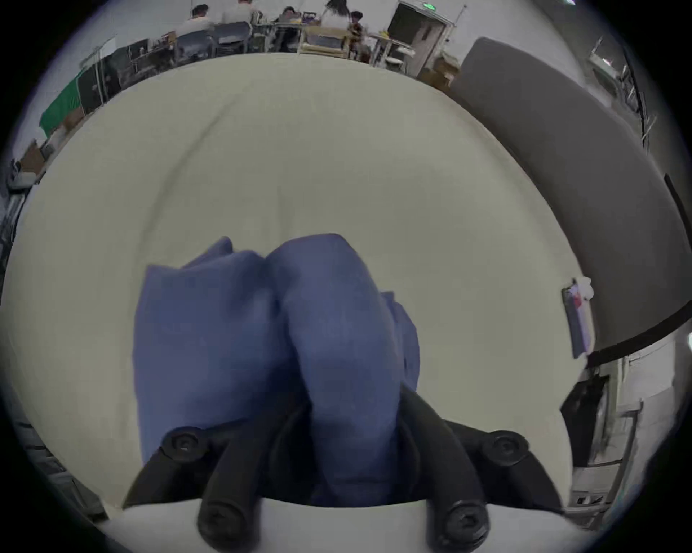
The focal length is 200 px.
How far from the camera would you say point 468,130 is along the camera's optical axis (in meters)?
0.41

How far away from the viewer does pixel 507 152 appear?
471 mm

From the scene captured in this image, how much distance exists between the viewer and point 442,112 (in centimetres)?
41.8

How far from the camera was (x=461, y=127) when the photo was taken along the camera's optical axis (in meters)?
0.40

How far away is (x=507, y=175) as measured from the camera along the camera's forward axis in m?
0.35

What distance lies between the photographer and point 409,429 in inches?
1.89

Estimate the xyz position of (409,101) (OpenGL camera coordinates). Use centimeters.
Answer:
(16.1, 44.7, -37.6)

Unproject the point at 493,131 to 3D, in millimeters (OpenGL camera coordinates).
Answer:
(659, 651, -597)

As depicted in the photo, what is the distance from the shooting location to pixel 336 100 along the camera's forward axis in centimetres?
27.4

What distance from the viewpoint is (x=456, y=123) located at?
0.40m

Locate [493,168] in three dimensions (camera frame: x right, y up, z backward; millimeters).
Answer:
(321, 238, -329)

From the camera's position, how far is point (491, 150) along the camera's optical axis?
1.287 ft
